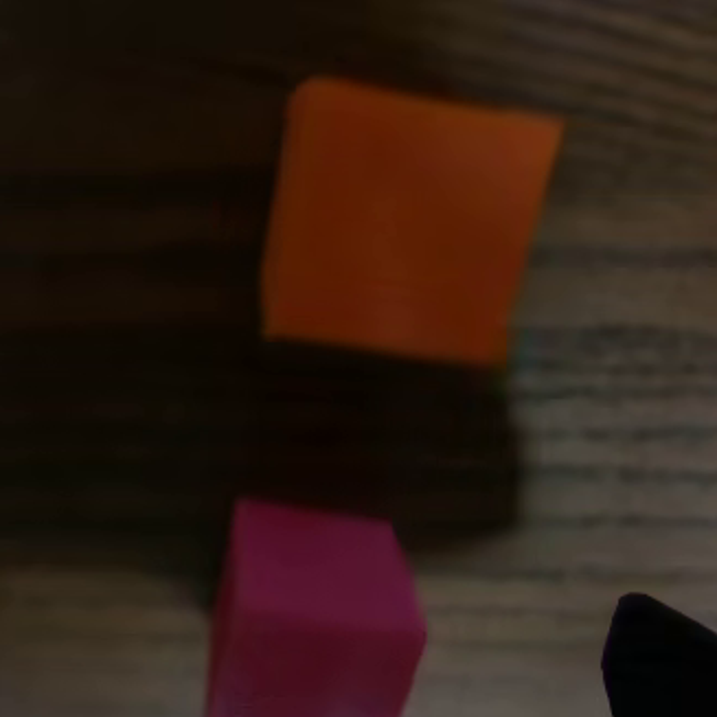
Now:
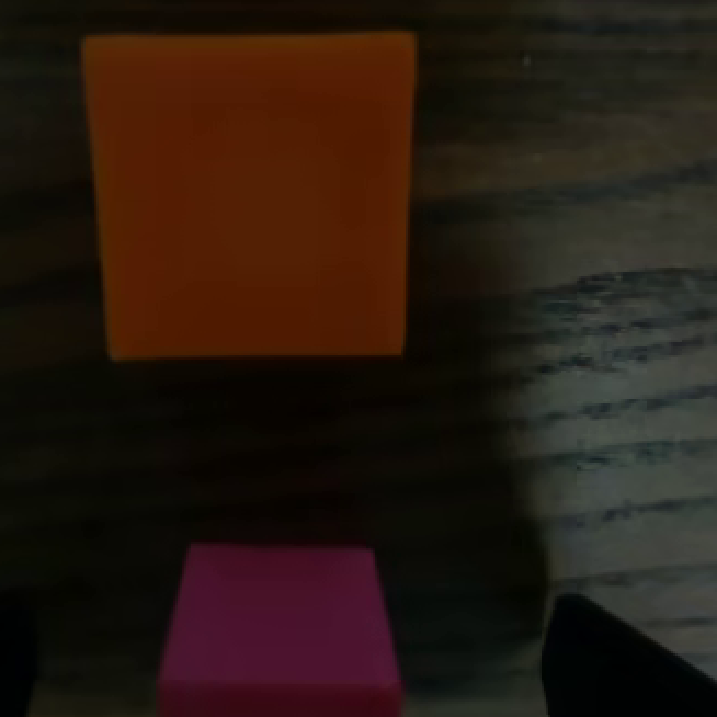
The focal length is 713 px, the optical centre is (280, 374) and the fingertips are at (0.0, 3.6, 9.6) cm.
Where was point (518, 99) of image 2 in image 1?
[581, 174]
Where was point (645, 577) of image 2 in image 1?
[608, 574]
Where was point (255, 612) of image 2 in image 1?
[303, 563]
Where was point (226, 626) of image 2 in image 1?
[282, 571]
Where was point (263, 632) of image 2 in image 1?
[313, 580]
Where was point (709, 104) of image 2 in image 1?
out of view
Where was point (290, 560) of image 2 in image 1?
[325, 523]
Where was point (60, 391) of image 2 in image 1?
[151, 350]
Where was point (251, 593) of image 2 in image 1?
[296, 546]
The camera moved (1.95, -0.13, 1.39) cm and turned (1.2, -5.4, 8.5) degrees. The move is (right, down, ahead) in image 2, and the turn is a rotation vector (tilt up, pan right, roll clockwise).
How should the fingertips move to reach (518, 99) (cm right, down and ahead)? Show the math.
Same point in image 1: (581, 174)
Lens distortion: small
Without the rotation = (581, 174) rotated by (-1.2, 5.4, -8.5) degrees = (627, 133)
Shift in x = 627 - 518 = 109 px
Pixels from centre = 627 - 280 = 347 px
Depth = (focal length · move right - pixels from centre · move ahead) / shift = (713 · 1.95 - 347 · 1.39) / 109 = (1390.35 - 482.33) / 109 = 908.02 / 109 = 8.3 cm
Right of the camera = (x - centre x) · depth / focal length = (518 - 280) · 8.3 / 713 = 2.8 cm
Down from the camera = (y - centre y) · depth / focal length = (99 - 374) · 8.3 / 713 = -3.2 cm
From the fingertips = (right, down, depth) - fingertips = (2.8, -3.2, 8.3) - (0.0, 3.6, 9.6) = (2.8, -6.8, -1.3) cm
Between the fingers? no
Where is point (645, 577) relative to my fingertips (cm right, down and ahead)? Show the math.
Same point in image 1: (608, 574)
Lens distortion: small
Without the rotation = (608, 574) rotated by (-1.2, 5.4, -8.5) degrees = (725, 542)
Shift in x = 725 - 645 = 80 px
Pixels from centre = 725 - 280 = 445 px
Depth = (focal length · move right - pixels from centre · move ahead) / shift = (713 · 1.95 - 445 · 1.39) / 80 = (1390.35 - 618.55) / 80 = 771.8 / 80 = 9.6 cm
Right of the camera = (x - centre x) · depth / focal length = (645 - 280) · 9.6 / 713 = 4.9 cm
Down from the camera = (y - centre y) · depth / focal length = (577 - 374) · 9.6 / 713 = 2.7 cm
From the fingertips = (right, down, depth) - fingertips = (4.9, 2.7, 9.6) - (0.0, 3.6, 9.6) = (4.9, -0.9, 0.0) cm
Between the fingers? maybe
